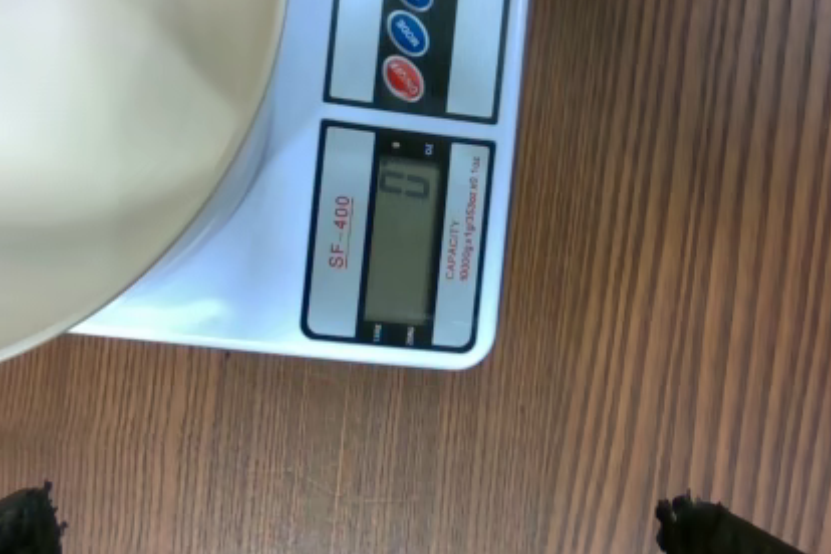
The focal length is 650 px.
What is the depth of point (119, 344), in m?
0.225
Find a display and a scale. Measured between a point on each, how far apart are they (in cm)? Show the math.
Display: at (400, 280), depth ≈ 20.4 cm
Scale: at (346, 273), depth ≈ 20.2 cm
Offset across the image ≈ 1.7 cm
Depth offset = 20.4 − 20.2 = 0.2 cm
Straight-line distance = √(offset across the image² + depth offset²) = √(1.7² + 0.2²) = 1.7 cm
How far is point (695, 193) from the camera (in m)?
0.222
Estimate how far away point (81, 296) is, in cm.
15.7
